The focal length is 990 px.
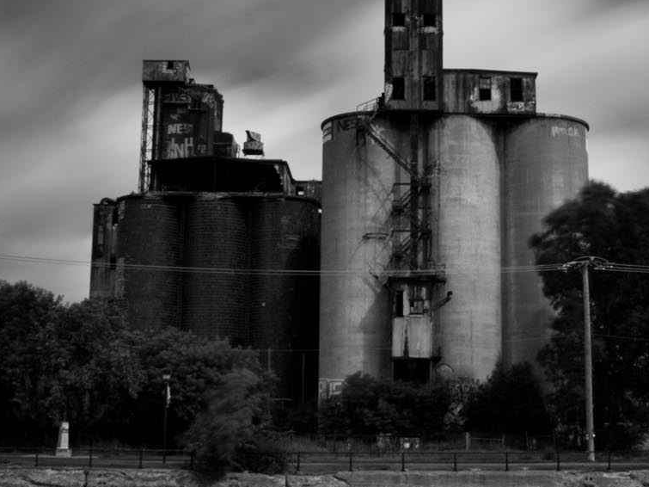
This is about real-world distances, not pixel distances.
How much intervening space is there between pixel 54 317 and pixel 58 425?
19.2 ft

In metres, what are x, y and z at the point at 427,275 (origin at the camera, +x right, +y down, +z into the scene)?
(6.91, 2.16, 65.89)

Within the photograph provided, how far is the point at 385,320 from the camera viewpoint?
222 feet

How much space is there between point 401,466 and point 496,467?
374 centimetres

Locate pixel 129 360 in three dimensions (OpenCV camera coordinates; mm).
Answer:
(-10649, 6431, 55450)

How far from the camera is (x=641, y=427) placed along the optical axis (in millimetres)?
49083

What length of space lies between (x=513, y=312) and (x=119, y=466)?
3482cm

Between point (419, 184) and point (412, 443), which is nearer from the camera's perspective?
point (412, 443)

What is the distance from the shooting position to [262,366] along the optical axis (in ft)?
237

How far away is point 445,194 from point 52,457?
108ft

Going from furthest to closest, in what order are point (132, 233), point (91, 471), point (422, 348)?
point (132, 233), point (422, 348), point (91, 471)

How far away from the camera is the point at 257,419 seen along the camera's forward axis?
52708 millimetres

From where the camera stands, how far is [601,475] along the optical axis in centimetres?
3644

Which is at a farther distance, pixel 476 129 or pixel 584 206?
pixel 476 129

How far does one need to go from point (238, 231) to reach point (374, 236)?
1342 cm

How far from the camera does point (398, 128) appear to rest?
69685 millimetres

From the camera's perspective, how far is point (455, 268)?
67.0m

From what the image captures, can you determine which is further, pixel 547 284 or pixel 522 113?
pixel 522 113

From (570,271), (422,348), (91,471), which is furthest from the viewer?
(422,348)

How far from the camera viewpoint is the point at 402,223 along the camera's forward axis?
224 ft

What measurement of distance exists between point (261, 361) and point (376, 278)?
11928 mm

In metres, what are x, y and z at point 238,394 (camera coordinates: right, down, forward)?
(-3.34, 5.92, 39.35)

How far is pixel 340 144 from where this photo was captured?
70.0m
